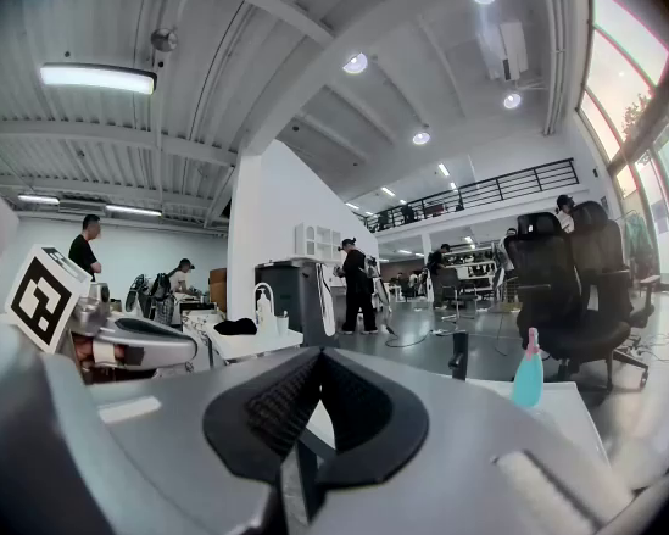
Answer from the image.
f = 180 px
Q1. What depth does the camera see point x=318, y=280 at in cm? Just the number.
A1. 180

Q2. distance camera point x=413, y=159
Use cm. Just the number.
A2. 568

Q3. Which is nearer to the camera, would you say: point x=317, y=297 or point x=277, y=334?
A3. point x=277, y=334

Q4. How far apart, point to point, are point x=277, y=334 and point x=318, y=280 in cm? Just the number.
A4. 79

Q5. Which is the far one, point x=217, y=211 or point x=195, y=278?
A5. point x=195, y=278

